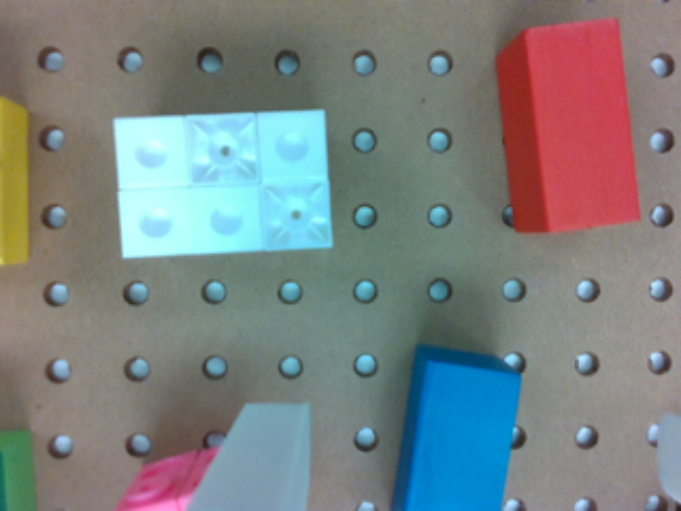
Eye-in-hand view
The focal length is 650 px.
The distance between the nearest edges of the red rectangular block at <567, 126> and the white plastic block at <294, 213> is 6 cm.
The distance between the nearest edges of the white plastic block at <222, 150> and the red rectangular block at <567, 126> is 8 cm.
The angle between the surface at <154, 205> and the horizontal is 3°.
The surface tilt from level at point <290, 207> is 4°.
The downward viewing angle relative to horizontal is 86°.
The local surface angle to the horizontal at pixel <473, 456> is 0°.
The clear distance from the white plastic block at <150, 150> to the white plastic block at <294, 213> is 2 cm.
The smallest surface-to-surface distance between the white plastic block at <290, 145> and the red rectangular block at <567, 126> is 6 cm.
